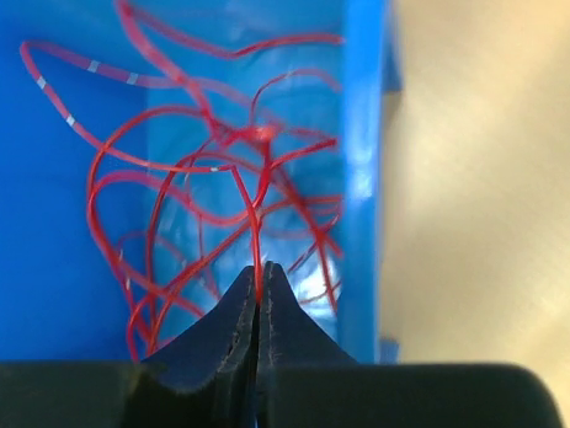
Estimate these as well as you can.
Pixel 344,161 — depth?
A) 243 mm
B) 130 mm
B
Is pixel 283,192 more than 100 mm from where the picture was taken?
A) Yes
B) No
A
Could you estimate how far pixel 99,97 is from the camera?
A) 114 mm
B) 230 mm
C) 28 mm
D) 56 mm
B
Would you say pixel 329,74 sits under 600 mm away from the camera?
A) Yes
B) No
A
I need to know: is pixel 469,39 over 100 mm from the camera?
A) Yes
B) No
A
Estimate the distance between the camera and pixel 281,214.
A) 248 mm
B) 485 mm
A
need distance pixel 344,161 to pixel 329,74
A) 125 mm
B) 239 mm
C) 457 mm
A
